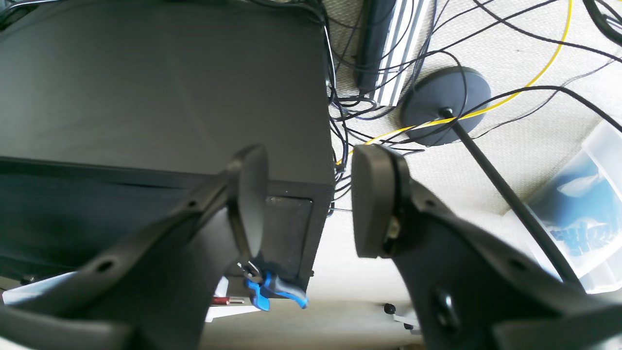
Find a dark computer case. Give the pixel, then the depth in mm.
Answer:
(161, 97), 245 mm

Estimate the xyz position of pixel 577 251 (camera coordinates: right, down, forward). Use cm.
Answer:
(80.7, 22.9, 80.3)

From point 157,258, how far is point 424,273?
0.244 feet

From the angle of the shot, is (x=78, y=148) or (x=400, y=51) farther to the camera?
(x=400, y=51)

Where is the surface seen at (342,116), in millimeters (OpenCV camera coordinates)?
(67, -152, 661)

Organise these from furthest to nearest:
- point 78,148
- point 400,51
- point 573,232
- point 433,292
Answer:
point 573,232 > point 400,51 > point 78,148 > point 433,292

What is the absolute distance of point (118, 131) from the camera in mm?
208

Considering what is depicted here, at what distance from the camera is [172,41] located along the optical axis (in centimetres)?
33.0

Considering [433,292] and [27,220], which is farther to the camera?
[27,220]

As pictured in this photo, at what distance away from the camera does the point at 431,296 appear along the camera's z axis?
7.8 centimetres

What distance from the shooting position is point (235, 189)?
0.089 meters

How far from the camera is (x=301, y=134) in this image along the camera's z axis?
23.2cm

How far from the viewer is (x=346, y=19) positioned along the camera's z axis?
52.3cm

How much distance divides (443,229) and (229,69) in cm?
29.5

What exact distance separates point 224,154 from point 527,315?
0.643 feet

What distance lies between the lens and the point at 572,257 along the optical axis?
81.3 cm

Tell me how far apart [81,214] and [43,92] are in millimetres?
114

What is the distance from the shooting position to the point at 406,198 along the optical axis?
0.281ft
